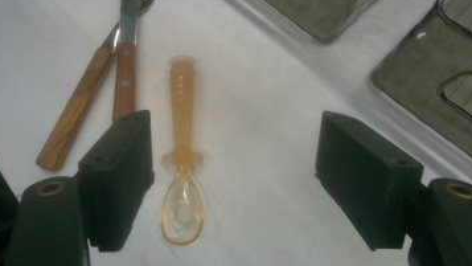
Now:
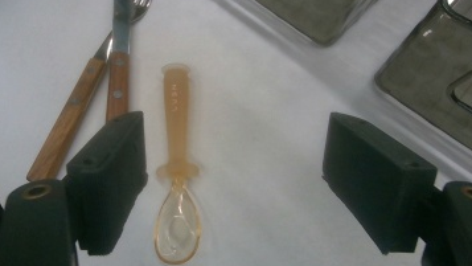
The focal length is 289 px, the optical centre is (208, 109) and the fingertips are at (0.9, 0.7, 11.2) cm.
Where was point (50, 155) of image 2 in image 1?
[59, 141]
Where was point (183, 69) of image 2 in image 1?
[188, 61]
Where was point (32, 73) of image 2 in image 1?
[39, 60]
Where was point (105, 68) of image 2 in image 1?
[112, 57]
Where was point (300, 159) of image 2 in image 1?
[297, 151]
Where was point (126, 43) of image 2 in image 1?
[133, 34]
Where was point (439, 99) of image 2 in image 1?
[429, 98]
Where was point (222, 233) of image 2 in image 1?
[224, 217]
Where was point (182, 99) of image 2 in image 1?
[187, 90]
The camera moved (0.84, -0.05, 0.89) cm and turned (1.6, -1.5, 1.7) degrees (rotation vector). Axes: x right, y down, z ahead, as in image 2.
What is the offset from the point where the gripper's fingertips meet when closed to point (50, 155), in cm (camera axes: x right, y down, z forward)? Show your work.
Same point in image 1: (59, 141)
Lens distortion: small
Corrected for the turn = (59, 141) rotated by (-1.6, 1.5, -1.7) degrees = (69, 153)
Disparity in x = 69 - 50 = 19 px
Pixels from centre = 69 - 208 = -139 px
Depth = (focal length * move right - pixels from centre * move ahead) / disparity = (289 * 0.84 - (-139) * 0.89) / 19 = (242.76 - (-123.71)) / 19 = 366.47 / 19 = 19.3 cm
Right of the camera = (x - centre x) * depth / focal length = (50 - 208) * 19.3 / 289 = -10.6 cm
Down from the camera = (y - centre y) * depth / focal length = (155 - 109) * 19.3 / 289 = 3.1 cm
From the fingertips = (right, down, depth) - fingertips = (-10.6, 3.1, 19.3) - (0.9, 0.7, 11.2) = (-11.5, 2.4, 8.1) cm
If I closed now, would that point be between the fingertips? no
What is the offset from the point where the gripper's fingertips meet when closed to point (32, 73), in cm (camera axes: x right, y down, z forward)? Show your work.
Same point in image 1: (39, 60)
Lens distortion: small
Corrected for the turn = (39, 60) rotated by (-1.6, 1.5, -1.7) degrees = (48, 74)
Disparity in x = 48 - 32 = 16 px
Pixels from centre = 48 - 208 = -160 px
Depth = (focal length * move right - pixels from centre * move ahead) / disparity = (289 * 0.84 - (-160) * 0.89) / 16 = (242.76 - (-142.4)) / 16 = 385.16 / 16 = 24.1 cm
Right of the camera ~ -14.8 cm
Down from the camera ~ -3.1 cm
From the fingertips = (right, down, depth) - fingertips = (-14.8, -3.1, 24.1) - (0.9, 0.7, 11.2) = (-15.7, -3.8, 12.9) cm
If I closed now, would that point be between the fingertips? no
